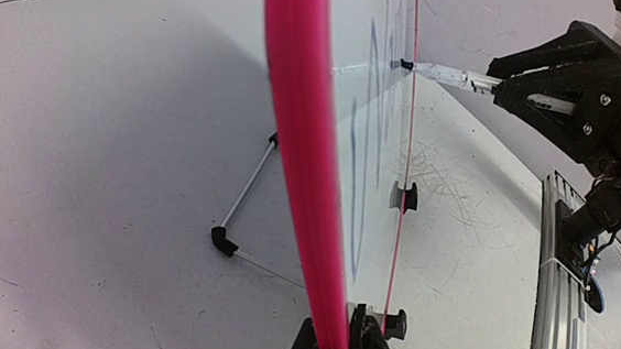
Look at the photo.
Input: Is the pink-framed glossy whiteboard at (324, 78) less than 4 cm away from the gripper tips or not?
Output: no
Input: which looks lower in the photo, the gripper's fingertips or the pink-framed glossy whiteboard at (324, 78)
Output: the gripper's fingertips
